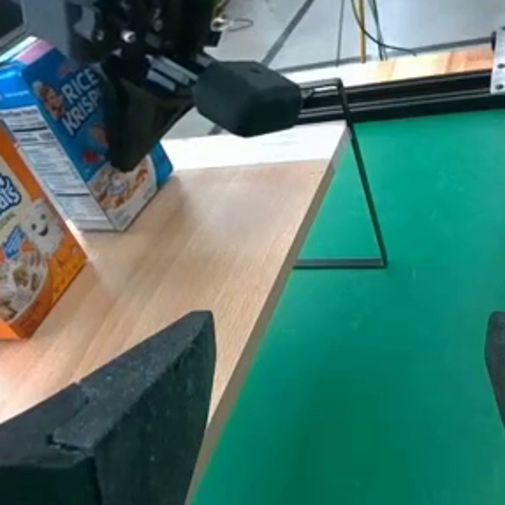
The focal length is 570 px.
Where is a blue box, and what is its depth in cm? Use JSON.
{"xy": [78, 136], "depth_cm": 36.0}
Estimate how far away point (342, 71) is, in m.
0.836
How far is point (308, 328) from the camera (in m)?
0.477
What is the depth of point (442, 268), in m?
0.486
